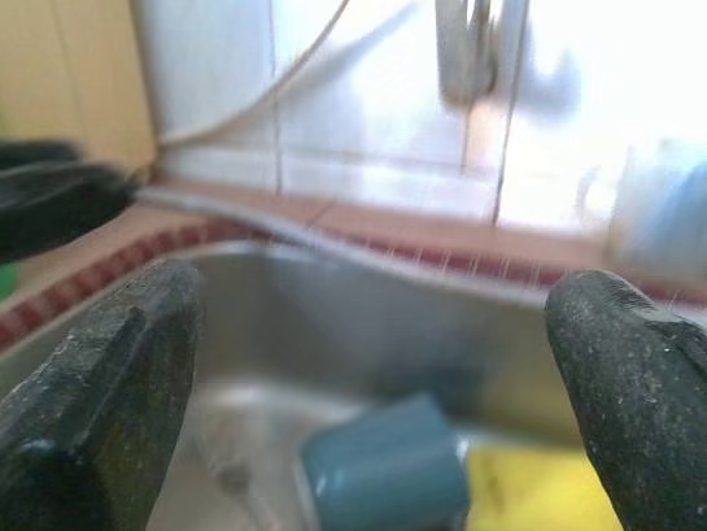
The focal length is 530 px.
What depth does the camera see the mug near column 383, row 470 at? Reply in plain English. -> Seen from the camera, the mug near column 383, row 470 lies at a depth of 30.9 cm.
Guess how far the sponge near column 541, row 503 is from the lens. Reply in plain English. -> From the viewpoint of this photo, the sponge near column 541, row 503 is 33.3 cm away.
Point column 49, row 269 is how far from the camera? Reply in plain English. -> Point column 49, row 269 lies at roughly 33.4 cm from the camera.
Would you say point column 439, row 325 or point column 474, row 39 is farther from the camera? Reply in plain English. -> Comparing point column 439, row 325 with point column 474, row 39, the object at greater depth is point column 439, row 325.
